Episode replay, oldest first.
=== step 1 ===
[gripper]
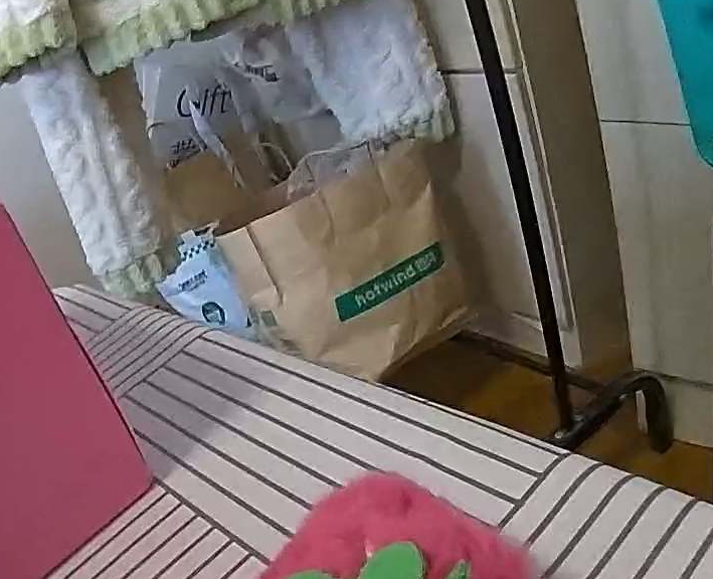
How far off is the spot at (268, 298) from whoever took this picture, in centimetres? Close to 107.4 centimetres.
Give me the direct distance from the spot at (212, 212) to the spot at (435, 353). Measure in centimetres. My estimate is 49.5 centimetres.
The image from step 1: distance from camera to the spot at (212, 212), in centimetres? 141.1 centimetres.
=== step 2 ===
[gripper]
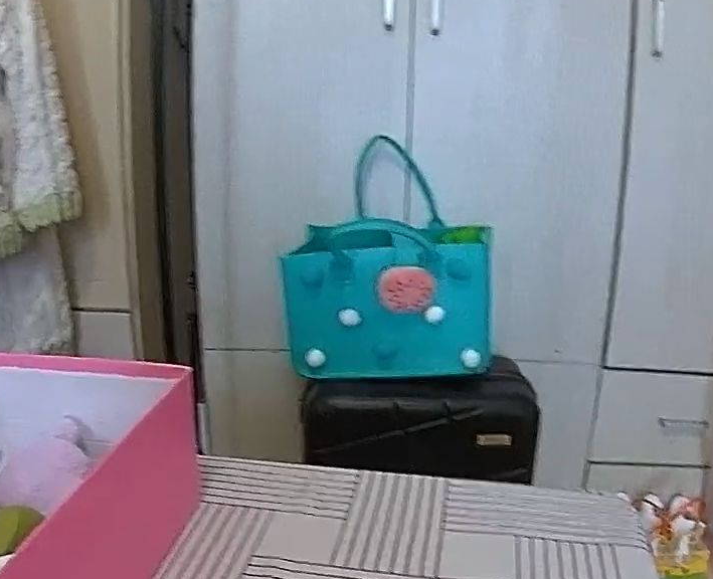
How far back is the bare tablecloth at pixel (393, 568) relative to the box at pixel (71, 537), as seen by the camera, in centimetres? Roughly 12.7 centimetres.
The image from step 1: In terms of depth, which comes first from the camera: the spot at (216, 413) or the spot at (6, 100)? Should be the spot at (216, 413).
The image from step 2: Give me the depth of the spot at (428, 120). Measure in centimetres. Depth: 119.1 centimetres.
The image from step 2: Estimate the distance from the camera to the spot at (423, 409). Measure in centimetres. It's about 107.2 centimetres away.
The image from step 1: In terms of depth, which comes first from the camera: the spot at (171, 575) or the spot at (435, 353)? The spot at (171, 575) is closer to the camera.
